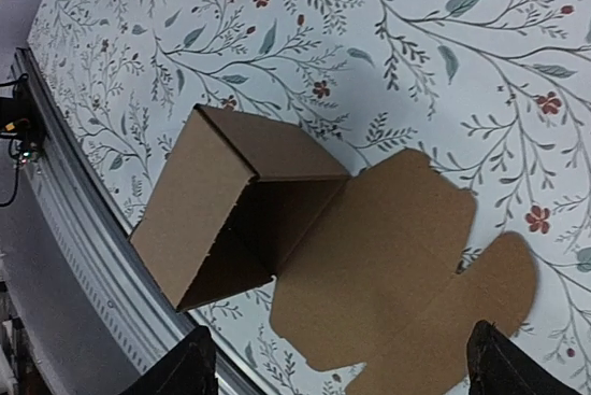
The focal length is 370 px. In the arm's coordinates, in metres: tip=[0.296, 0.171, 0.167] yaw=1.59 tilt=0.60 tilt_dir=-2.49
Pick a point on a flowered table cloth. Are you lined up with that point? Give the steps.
Flowered table cloth: at (491, 36)
Where the gripper would land if lowered vertically: (428, 241)
Offset right in the picture ~ 0.051 m
Offset up in the picture ~ 0.138 m
Picture right, in the arm's axes = (cos(yaw), sin(yaw)) = (cos(1.59), sin(1.59)) = (-0.019, 1.000)
Picture up, in the arm's axes = (-sin(yaw), cos(yaw)) = (-1.000, -0.019)
Move = offset right * picture right + offset up * picture up = 0.051 * (-0.019, 1.000) + 0.138 * (-1.000, -0.019) = (-0.139, 0.048) m
Target = tip + move = (0.296, 0.171) + (-0.139, 0.048) = (0.157, 0.219) m
Distance to move = sqrt((-0.139)**2 + 0.048**2) = 0.147 m
Lined up (within 0.02 m)? 0.147 >= 0.02, so no
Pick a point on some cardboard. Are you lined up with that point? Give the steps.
Cardboard: at (333, 239)
Where the gripper would land if lowered vertically: (428, 241)
Offset right in the picture ~ -0.070 m
Offset up in the picture ~ -0.001 m
Picture right, in the arm's axes = (cos(yaw), sin(yaw)) = (cos(1.59), sin(1.59)) = (-0.019, 1.000)
Picture up, in the arm's axes = (-sin(yaw), cos(yaw)) = (-1.000, -0.019)
Move = offset right * picture right + offset up * picture up = -0.070 * (-0.019, 1.000) + (-0.001) * (-1.000, -0.019) = (0.002, -0.070) m
Target = tip + move = (0.296, 0.171) + (0.002, -0.070) = (0.298, 0.101) m
Distance to move = sqrt(0.002**2 + (-0.070)**2) = 0.070 m
Lined up (within 0.02 m)? 0.070 >= 0.02, so no
